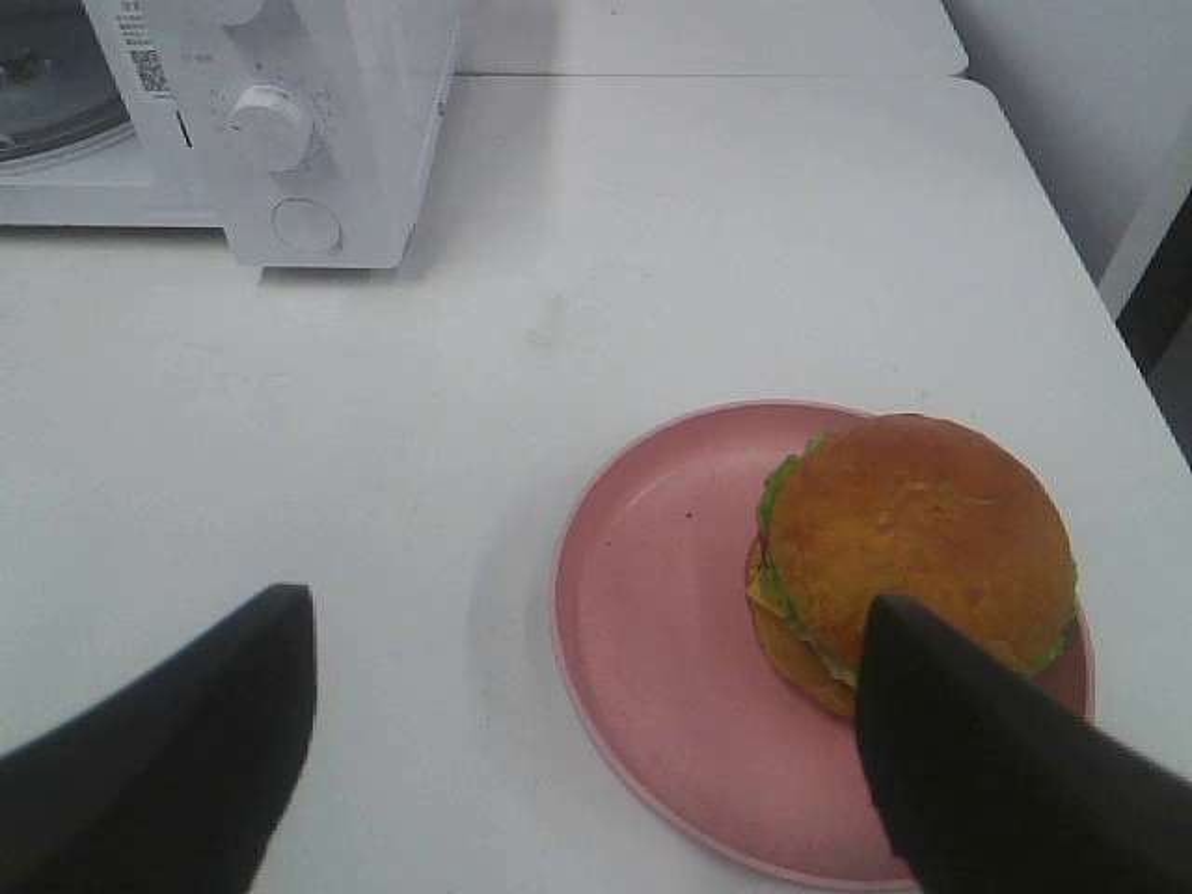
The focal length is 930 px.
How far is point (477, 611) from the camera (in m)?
0.393
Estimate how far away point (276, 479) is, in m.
0.442
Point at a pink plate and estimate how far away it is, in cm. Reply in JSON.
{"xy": [684, 708], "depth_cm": 35.7}
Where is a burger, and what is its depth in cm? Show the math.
Pixel: (913, 507)
Opposite edges: (747, 591), (1062, 522)
Size in pixels = √((1062 − 747)² + (591 − 522)²) = 322 px
True size ≈ 11.0 cm
Distance = focal length × true size ÷ size in pixels = 930 × 11.0 ÷ 322 = 31.8 cm
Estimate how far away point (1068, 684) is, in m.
0.344
